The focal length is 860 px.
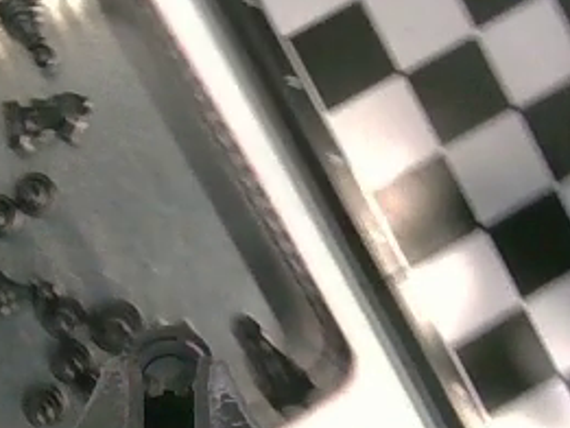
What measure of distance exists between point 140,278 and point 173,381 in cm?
19.2

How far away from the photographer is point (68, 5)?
1.006 ft

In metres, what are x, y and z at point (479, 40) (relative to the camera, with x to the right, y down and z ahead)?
(0.070, -0.063, 0.324)

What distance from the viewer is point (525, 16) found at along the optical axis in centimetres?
32.8

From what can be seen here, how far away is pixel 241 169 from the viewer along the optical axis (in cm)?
31.0

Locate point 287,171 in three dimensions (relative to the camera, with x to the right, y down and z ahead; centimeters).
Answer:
(0.0, -1.6, 32.2)

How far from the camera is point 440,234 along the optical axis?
1.054ft

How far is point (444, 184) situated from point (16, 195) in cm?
15.6

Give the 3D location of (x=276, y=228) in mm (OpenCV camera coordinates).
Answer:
(-4, 5, 310)

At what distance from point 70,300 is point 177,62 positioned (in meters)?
0.09

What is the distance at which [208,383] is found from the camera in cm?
12.1

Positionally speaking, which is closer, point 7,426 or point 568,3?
point 7,426

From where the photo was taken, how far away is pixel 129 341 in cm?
30.6

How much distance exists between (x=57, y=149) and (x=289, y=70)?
8.8cm

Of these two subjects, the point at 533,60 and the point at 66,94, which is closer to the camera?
the point at 66,94

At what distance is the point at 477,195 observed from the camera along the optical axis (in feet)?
1.06

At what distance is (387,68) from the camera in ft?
1.04

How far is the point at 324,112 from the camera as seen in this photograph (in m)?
0.31

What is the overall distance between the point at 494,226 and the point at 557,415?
0.248 ft

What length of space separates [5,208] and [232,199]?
8.3cm
